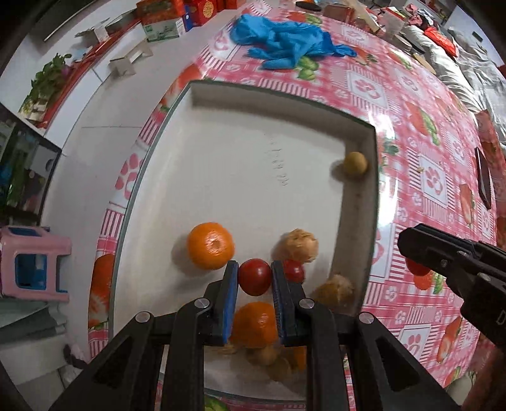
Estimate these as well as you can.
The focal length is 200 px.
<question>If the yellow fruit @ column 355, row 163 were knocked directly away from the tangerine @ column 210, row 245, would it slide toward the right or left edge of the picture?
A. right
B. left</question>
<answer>A</answer>
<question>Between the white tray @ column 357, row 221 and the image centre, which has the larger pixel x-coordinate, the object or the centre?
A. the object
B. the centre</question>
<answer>A</answer>
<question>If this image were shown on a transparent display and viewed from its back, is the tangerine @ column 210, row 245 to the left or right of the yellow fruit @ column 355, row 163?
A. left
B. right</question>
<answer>B</answer>
